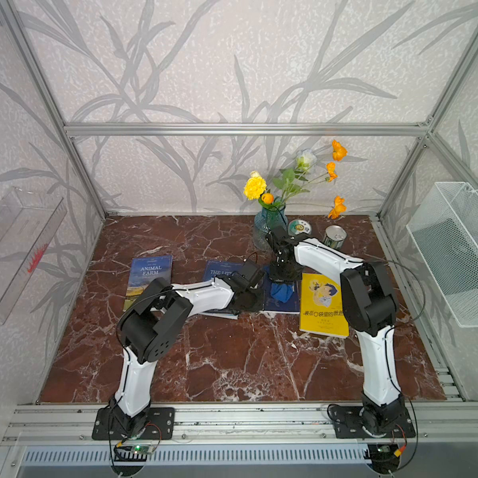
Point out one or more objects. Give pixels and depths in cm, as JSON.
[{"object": "aluminium front rail", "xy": [452, 422], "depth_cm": 77.1}, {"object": "open silver tin can", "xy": [335, 233], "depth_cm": 109.4}, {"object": "yellow orange flower bouquet", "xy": [288, 181], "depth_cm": 94.6}, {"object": "Animal Farm book", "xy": [147, 268], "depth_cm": 104.9}]
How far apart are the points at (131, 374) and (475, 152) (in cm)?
103.8
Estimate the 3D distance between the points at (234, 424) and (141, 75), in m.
1.001
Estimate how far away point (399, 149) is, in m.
1.048
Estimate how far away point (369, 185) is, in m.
1.174
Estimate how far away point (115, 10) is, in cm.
73.5
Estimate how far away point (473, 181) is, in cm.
79.7
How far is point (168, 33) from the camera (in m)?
0.776
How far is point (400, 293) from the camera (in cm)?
100.3
